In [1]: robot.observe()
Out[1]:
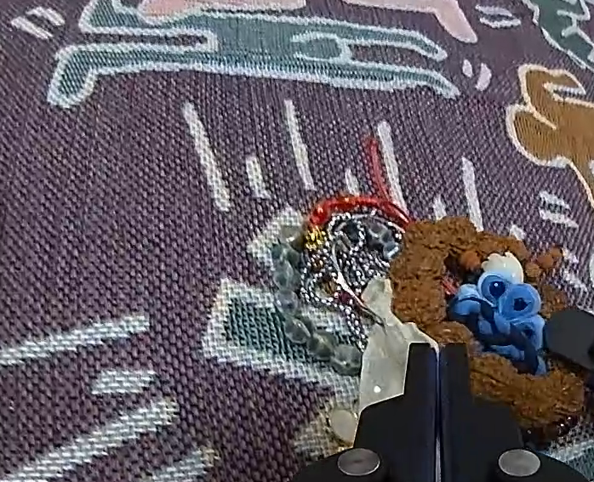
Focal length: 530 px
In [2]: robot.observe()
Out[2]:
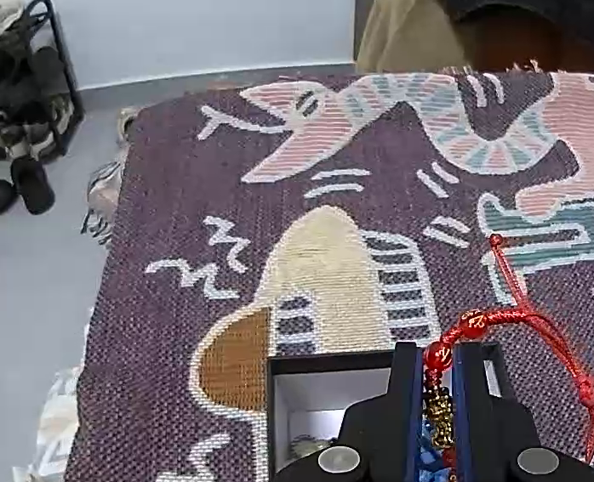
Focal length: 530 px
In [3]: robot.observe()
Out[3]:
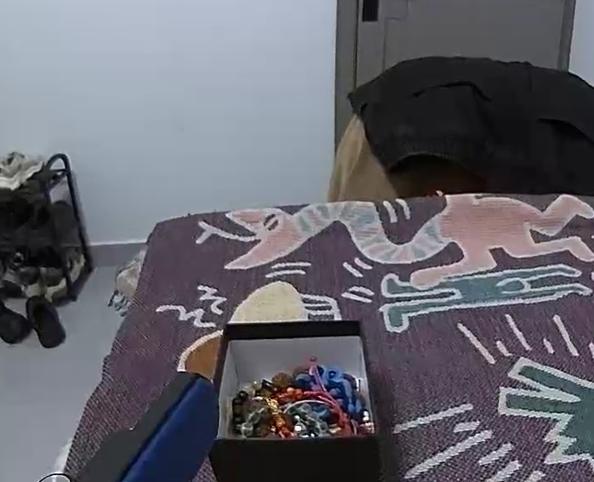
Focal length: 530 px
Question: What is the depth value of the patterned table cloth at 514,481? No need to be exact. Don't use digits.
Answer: Thirty centimetres.

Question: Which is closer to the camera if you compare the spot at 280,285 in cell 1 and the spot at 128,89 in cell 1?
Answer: The spot at 280,285 in cell 1.

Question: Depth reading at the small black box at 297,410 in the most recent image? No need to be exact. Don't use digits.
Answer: Thirty-four centimetres.

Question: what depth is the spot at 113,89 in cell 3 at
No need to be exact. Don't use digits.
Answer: One hundred seventy-five centimetres.

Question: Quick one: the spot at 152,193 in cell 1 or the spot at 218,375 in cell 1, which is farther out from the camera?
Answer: The spot at 152,193 in cell 1.

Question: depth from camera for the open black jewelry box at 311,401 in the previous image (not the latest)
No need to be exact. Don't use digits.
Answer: Twenty-three centimetres.

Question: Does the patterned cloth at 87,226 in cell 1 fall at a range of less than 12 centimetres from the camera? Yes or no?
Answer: No.

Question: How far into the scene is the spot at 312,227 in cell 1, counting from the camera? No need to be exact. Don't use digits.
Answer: Twenty centimetres.

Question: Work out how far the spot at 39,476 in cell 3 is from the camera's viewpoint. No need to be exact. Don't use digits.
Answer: One hundred seventeen centimetres.

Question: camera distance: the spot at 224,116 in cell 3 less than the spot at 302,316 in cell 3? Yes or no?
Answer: No.

